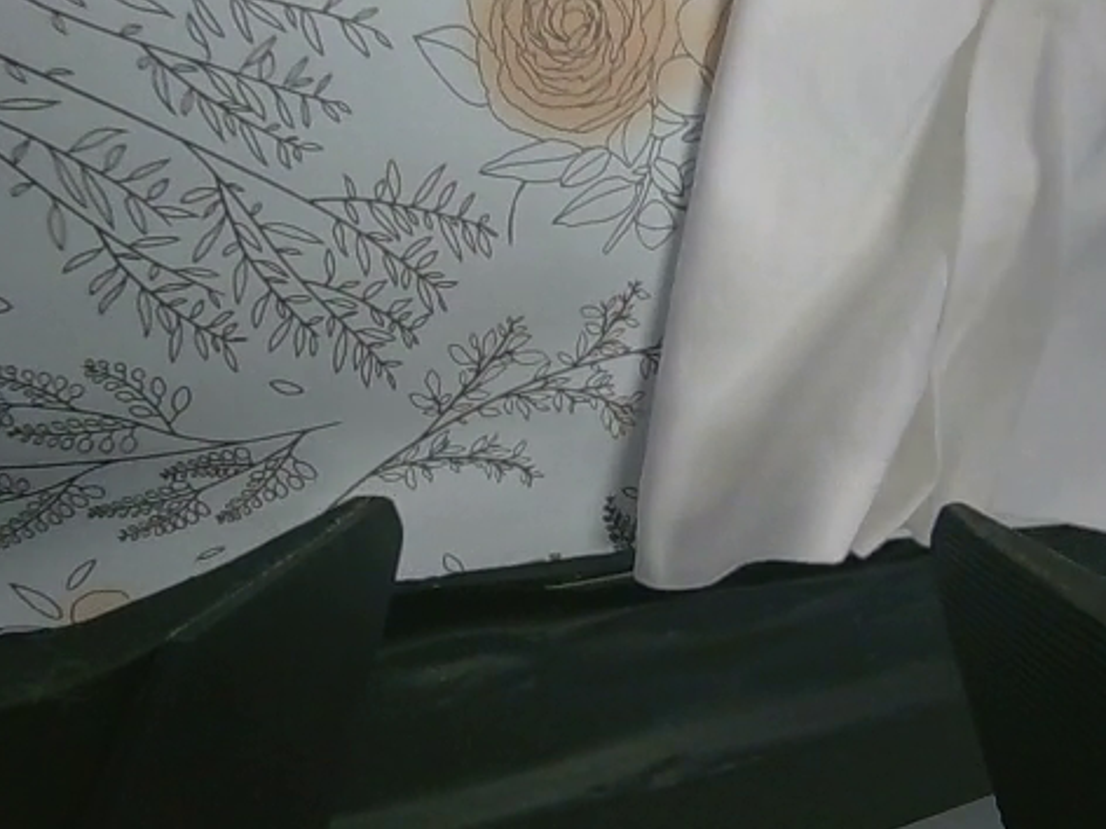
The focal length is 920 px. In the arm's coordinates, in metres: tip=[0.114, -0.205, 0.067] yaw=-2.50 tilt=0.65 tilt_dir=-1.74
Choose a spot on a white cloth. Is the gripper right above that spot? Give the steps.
White cloth: at (1041, 80)
Going straight down, the gripper lands at: (538, 400)
Error right in the image ≈ 0.119 m
Error up in the image ≈ 0.059 m
Image right, in the arm's axes = (cos(yaw), sin(yaw)) = (cos(-2.50), sin(-2.50)) = (-0.801, -0.598)
Image up, in the arm's axes = (-sin(yaw), cos(yaw)) = (0.598, -0.801)
Move = error right * image right + error up * image up = 0.119 * (-0.801, -0.598) + 0.059 * (0.598, -0.801) = (-0.060, -0.118) m
Goal = tip + move = (0.114, -0.205) + (-0.060, -0.118) = (0.054, -0.323) m
Length of the move = sqrt((-0.060)^2 + (-0.118)^2) = 0.132 m
Lined up (within 0.02 m)? 0.132 >= 0.02, so no
